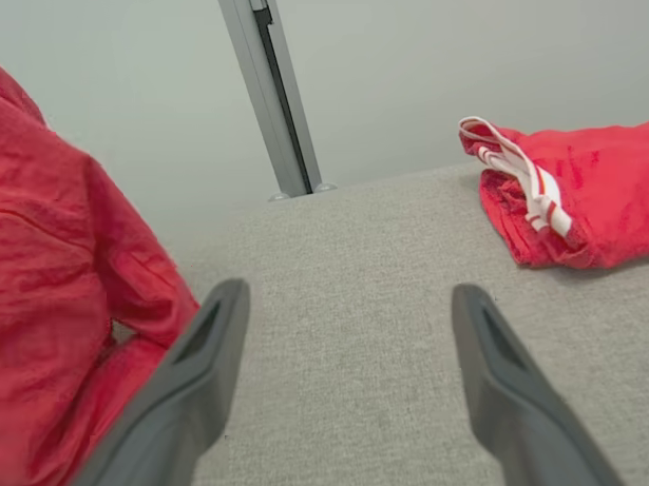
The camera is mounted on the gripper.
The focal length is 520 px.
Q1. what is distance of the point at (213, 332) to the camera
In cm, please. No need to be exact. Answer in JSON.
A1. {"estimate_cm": 9}

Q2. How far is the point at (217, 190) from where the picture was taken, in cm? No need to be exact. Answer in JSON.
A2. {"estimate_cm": 77}

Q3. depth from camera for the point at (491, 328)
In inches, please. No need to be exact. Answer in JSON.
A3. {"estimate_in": 4}

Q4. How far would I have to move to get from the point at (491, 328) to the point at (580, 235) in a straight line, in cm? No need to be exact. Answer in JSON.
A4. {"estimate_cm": 19}

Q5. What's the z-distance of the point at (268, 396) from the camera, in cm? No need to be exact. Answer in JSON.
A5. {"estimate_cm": 25}

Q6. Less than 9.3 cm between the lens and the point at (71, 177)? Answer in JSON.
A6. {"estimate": false}

